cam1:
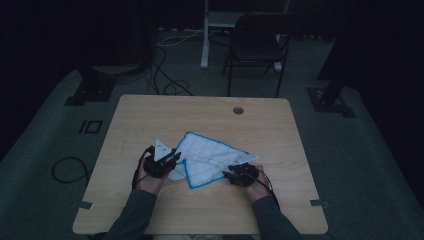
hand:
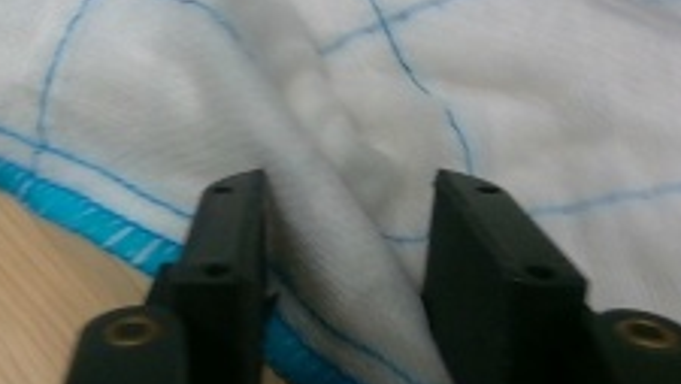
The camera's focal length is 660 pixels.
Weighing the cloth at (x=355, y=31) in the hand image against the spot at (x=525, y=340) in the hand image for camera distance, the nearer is the spot at (x=525, y=340) in the hand image.
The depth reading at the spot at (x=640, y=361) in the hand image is 7 cm.
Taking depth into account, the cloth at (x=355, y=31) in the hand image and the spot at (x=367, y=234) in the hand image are 5 cm apart.
